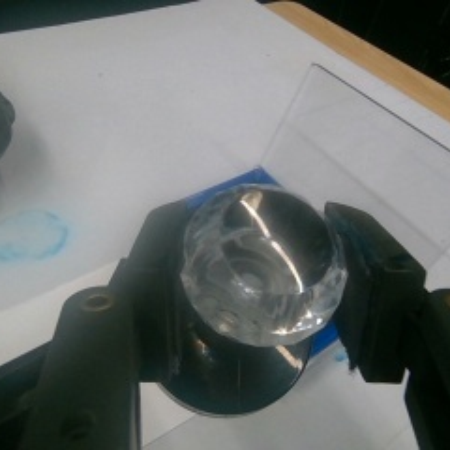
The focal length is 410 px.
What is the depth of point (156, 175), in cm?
31.6
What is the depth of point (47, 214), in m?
0.281
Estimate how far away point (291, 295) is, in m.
0.081
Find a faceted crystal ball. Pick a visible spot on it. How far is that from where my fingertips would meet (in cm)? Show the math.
Where the fingertips would meet: at (254, 256), depth ≈ 11.2 cm
Faceted crystal ball: at (263, 269), depth ≈ 8.4 cm
Ahead = object depth - fingertip depth = 8.4 - 11.2 = -2.8 cm
Right of the fingertips ≈ 0.0 cm
Down from the fingertips ≈ 0.1 cm
Straight-line distance = √(ahead² + right² + down²) = √((-2.8)² + 0.0² + 0.1²) = 2.8 cm
